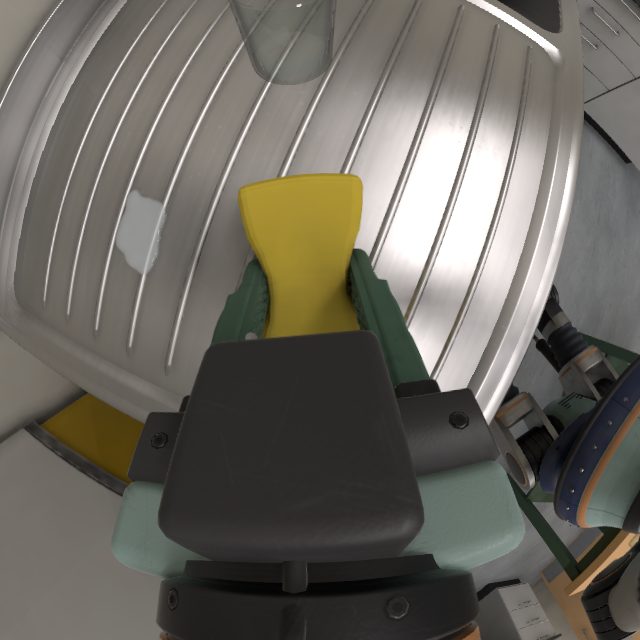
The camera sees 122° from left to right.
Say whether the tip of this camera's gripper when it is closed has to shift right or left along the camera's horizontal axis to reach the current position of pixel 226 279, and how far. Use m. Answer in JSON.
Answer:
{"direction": "left", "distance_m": 0.068}

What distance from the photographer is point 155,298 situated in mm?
233

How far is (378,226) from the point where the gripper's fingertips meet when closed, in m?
0.088

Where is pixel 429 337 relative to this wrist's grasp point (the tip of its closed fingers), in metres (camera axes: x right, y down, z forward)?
(0.099, 0.045, 0.075)

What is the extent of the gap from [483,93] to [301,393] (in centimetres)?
30.9

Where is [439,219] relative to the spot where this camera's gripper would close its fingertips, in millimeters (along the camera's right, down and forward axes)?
(104, -52, 55)

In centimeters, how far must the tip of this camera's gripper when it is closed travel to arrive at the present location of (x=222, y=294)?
9.9

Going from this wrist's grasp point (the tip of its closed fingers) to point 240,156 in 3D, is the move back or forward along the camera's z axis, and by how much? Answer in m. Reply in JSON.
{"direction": "forward", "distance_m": 0.045}

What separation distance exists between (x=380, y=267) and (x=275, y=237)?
0.112 metres

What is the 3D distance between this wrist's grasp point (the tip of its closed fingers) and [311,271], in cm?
2.1

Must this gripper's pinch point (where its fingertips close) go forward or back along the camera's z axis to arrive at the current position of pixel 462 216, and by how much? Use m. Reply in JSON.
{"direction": "forward", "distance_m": 0.055}

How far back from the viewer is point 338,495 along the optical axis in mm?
28

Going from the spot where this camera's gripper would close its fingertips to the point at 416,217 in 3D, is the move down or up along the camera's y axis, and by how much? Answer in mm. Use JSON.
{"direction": "up", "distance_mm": 52}

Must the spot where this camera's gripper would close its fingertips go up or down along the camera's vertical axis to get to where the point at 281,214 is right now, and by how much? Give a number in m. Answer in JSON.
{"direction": "up", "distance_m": 0.022}

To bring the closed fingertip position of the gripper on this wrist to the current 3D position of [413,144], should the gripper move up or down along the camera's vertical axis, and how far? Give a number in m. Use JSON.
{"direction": "up", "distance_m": 0.113}

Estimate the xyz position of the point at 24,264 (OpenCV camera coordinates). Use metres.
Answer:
(-0.343, -0.064, 0.223)

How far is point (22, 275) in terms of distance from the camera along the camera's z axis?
0.738ft

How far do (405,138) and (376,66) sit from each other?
7.7cm

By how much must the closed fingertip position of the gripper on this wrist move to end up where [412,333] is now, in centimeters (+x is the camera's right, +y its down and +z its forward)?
(8.3, 4.1, 7.4)

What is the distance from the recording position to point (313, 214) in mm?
140
